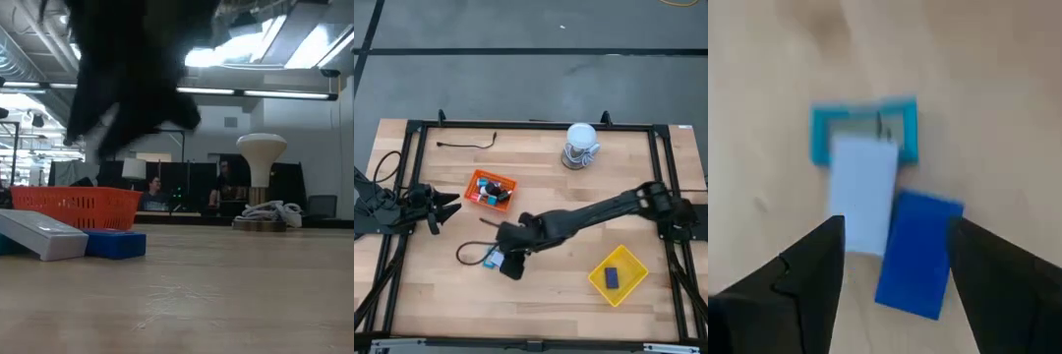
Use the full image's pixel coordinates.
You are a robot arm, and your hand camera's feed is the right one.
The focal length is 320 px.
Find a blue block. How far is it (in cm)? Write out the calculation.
Position in the image: (919, 254)
Edge pixels: (906, 311), (931, 196)
Apparent size = √((931 − 906)² + (311 − 196)²) = 118 px
True size ≈ 6.4 cm
Depth = focal length × true size / apparent size = 320 × 6.4 / 118 = 17.4 cm
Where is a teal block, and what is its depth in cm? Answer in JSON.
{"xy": [863, 126], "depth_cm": 19.5}
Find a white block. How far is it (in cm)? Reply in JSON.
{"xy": [863, 194], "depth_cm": 17.6}
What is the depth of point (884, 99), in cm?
20.5
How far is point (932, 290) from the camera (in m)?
0.170
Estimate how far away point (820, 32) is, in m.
0.222
